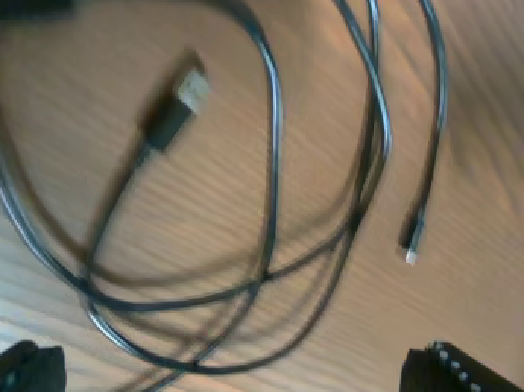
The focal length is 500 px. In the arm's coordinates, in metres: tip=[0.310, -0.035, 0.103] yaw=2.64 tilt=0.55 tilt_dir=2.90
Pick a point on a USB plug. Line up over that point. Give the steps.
USB plug: at (179, 94)
Where the gripper would land: (80, 202)
Error right in the picture ~ 0.042 m
Error up in the picture ~ 0.038 m
Picture right, in the arm's axes = (cos(yaw), sin(yaw)) = (cos(2.64), sin(2.64)) = (-0.877, 0.481)
Picture up, in the arm's axes = (-sin(yaw), cos(yaw)) = (-0.481, -0.877)
Move = error right * picture right + error up * picture up = 0.042 * (-0.877, 0.481) + 0.038 * (-0.481, -0.877) = (-0.055, -0.013) m
Goal = tip + move = (0.310, -0.035) + (-0.055, -0.013) = (0.255, -0.048) m
Distance to move = sqrt((-0.055)**2 + (-0.013)**2) = 0.057 m
Lined up to begin with (within 0.02 m)? 0.057 >= 0.02, so no
